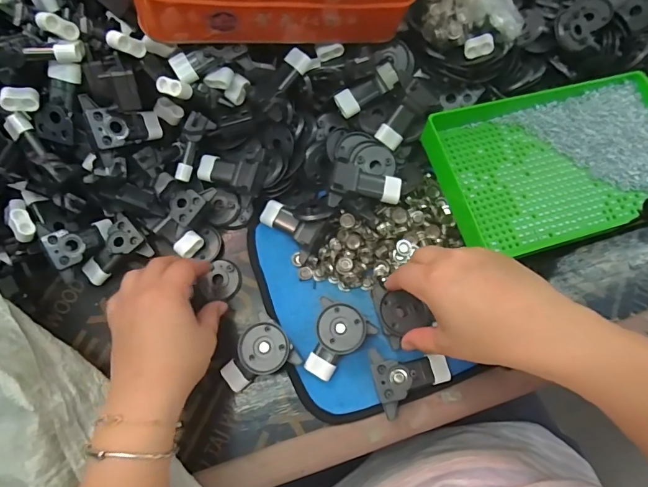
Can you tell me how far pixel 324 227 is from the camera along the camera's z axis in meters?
0.394

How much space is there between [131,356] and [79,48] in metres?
0.246

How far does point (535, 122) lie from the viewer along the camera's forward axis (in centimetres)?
41.4

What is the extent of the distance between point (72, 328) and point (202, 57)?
0.917 feet

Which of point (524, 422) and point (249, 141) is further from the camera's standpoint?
point (524, 422)

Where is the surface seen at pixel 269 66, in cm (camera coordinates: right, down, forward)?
(-5.1, -16.6, 38.6)

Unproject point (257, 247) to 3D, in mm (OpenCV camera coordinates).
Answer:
(-66, 4, 408)

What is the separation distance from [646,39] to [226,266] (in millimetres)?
487

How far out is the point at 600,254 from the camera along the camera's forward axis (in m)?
0.401

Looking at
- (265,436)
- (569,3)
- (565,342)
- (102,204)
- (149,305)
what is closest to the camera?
(565,342)

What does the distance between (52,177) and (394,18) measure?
0.334 metres

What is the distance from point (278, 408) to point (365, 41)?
343 millimetres

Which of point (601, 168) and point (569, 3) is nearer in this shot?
point (601, 168)

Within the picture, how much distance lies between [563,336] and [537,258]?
0.529 ft

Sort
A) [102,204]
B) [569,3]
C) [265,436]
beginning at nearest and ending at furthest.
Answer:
[265,436] < [102,204] < [569,3]

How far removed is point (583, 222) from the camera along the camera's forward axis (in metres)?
0.389

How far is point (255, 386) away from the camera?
37.1 cm

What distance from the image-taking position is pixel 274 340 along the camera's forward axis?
0.353m

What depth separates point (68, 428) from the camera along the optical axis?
0.321m

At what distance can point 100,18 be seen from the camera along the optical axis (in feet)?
1.180

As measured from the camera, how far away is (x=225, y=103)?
0.392 meters

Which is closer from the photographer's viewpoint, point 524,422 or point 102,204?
point 102,204

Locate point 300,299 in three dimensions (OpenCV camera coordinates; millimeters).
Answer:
(-22, 53, 392)
